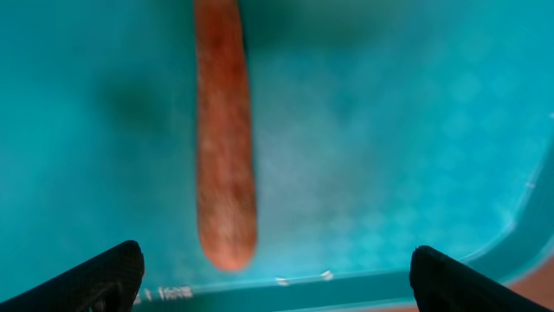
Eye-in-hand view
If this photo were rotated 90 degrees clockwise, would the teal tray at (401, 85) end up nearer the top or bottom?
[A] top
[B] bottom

[B] bottom

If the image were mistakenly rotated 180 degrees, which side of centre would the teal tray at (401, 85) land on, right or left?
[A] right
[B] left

[B] left

